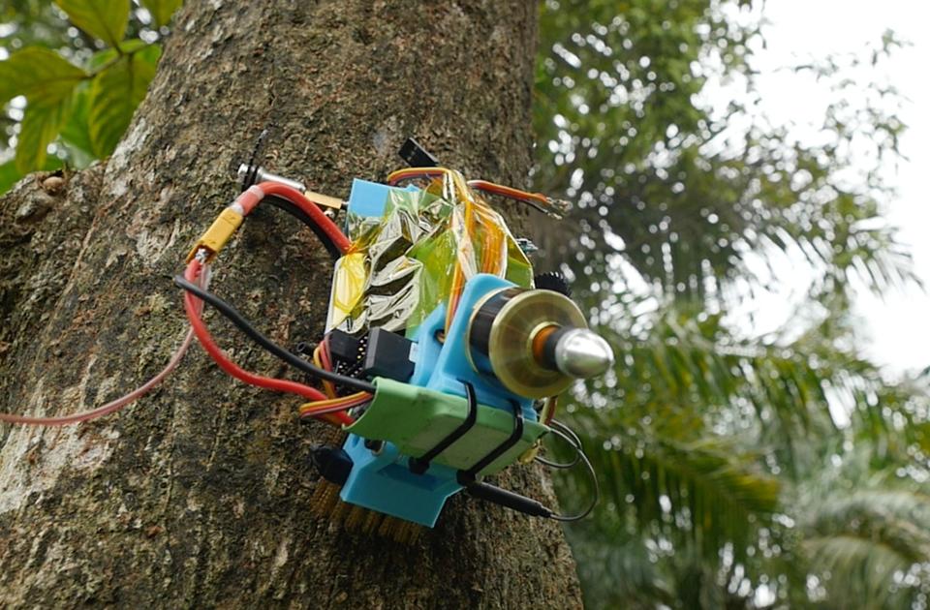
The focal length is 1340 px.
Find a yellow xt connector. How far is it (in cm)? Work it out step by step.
Pixel: (217, 233)
Opposite edges: (189, 261), (238, 211)
Apparent span = √((238 - 189)² + (261 - 211)²) = 70 px
Real span ≈ 3.1 cm
Distance = focal length × real span / apparent span = 1340 × 3.1 / 70 = 59.3 cm
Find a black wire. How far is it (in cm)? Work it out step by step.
Pixel: (267, 341)
Opposite edges: (174, 281), (372, 393)
Apparent span = √((372 - 174)² + (393 - 281)²) = 227 px
Real span ≈ 9.3 cm
Distance = focal length × real span / apparent span = 1340 × 9.3 / 227 = 54.9 cm
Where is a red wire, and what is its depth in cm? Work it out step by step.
Pixel: (234, 366)
Opposite edges: (184, 302), (351, 422)
Apparent span = √((351 - 184)² + (422 - 302)²) = 206 px
Real span ≈ 8.7 cm
Distance = focal length × real span / apparent span = 1340 × 8.7 / 206 = 56.6 cm
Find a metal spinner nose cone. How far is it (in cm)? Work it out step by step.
Pixel: (583, 353)
Opposite edges: (555, 350), (612, 358)
Apparent span = √((612 - 555)² + (358 - 350)²) = 58 px
Real span ≈ 2.2 cm
Distance = focal length × real span / apparent span = 1340 × 2.2 / 58 = 50.8 cm
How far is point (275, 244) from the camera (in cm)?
69.7
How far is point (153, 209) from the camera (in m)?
0.725
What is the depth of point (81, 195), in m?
0.780
